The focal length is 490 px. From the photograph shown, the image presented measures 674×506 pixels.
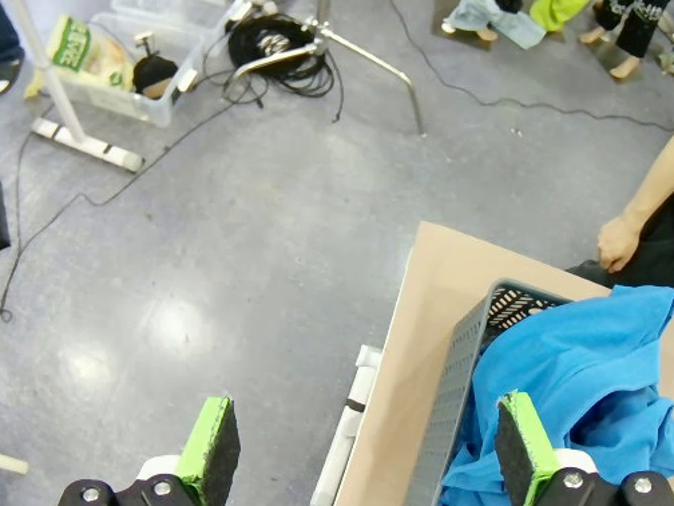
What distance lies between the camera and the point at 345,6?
6.488 ft

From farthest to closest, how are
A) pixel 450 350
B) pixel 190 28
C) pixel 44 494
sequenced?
1. pixel 190 28
2. pixel 44 494
3. pixel 450 350

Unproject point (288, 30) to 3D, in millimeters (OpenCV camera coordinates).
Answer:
(-203, -904, 1833)

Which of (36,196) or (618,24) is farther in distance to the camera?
(618,24)

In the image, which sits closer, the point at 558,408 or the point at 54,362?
the point at 558,408

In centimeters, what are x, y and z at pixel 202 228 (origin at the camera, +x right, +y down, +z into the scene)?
(-43.1, -7.8, 151.8)

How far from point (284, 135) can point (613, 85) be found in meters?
1.649

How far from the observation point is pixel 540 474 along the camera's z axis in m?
0.098

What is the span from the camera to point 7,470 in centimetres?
115.7

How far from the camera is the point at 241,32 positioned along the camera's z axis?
1.815 metres

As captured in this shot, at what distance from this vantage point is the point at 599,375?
333mm

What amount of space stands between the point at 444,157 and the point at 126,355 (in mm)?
1276

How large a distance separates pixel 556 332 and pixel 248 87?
160.2 cm

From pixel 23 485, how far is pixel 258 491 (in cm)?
75.1

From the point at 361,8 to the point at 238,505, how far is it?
1.990m

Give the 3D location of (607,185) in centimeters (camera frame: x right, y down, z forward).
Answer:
(112.3, -27.8, 179.2)

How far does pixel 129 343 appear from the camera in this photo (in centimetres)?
135.8

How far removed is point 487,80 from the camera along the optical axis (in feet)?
6.255

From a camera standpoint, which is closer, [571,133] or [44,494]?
[44,494]

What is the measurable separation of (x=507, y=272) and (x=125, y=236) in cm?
125.3

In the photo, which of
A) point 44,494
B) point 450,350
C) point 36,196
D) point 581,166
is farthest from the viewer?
point 581,166

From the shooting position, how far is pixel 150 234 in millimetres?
1490

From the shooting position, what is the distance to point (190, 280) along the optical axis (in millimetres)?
1452
